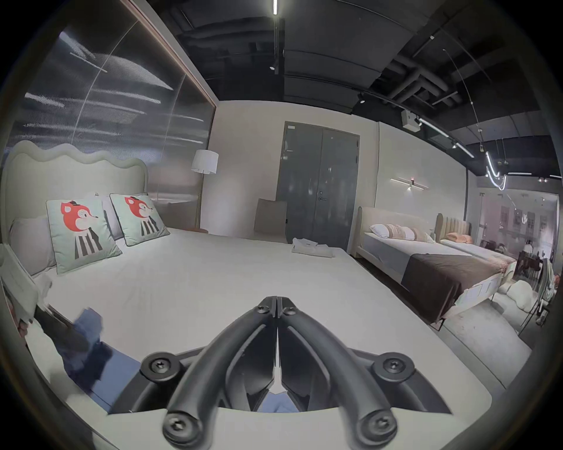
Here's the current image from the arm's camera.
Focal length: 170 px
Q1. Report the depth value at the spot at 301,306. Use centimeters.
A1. About 53 centimetres.

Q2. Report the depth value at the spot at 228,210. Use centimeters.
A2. About 283 centimetres.

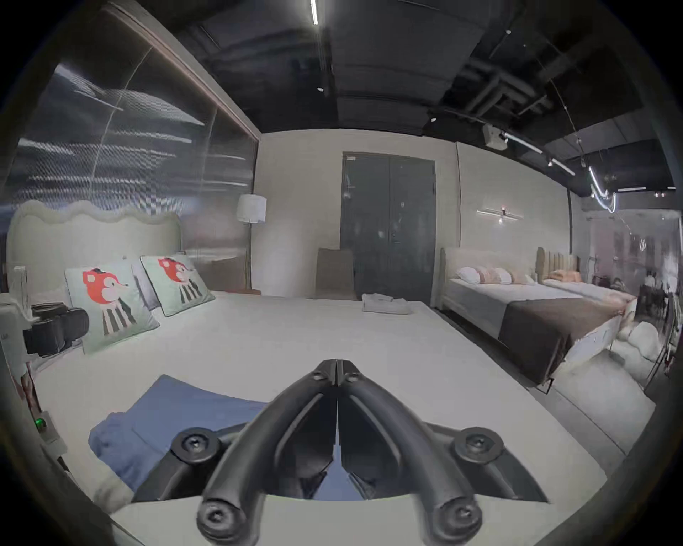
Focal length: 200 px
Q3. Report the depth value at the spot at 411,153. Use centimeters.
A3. About 267 centimetres.

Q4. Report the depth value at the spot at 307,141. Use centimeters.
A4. About 268 centimetres.

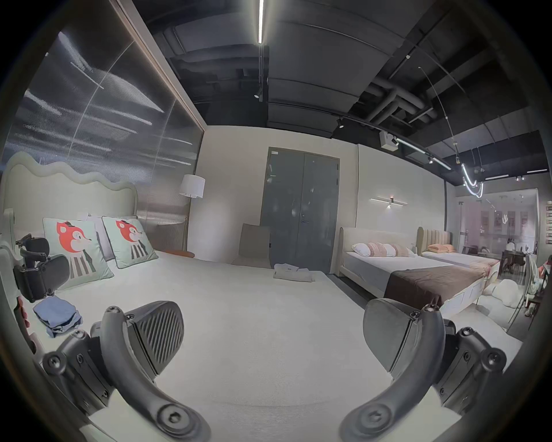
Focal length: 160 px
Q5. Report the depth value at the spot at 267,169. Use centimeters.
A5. About 294 centimetres.

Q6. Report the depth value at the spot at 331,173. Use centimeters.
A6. About 303 centimetres.

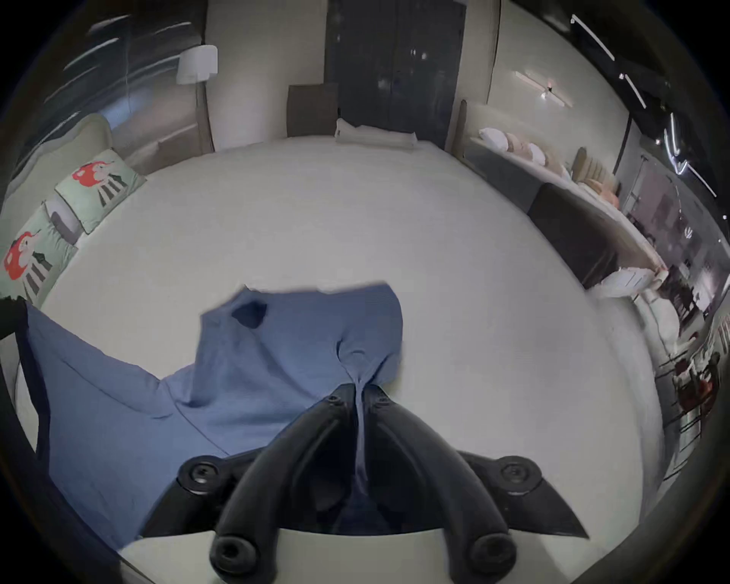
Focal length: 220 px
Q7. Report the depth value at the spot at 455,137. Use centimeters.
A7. About 201 centimetres.

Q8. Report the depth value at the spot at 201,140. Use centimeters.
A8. About 146 centimetres.

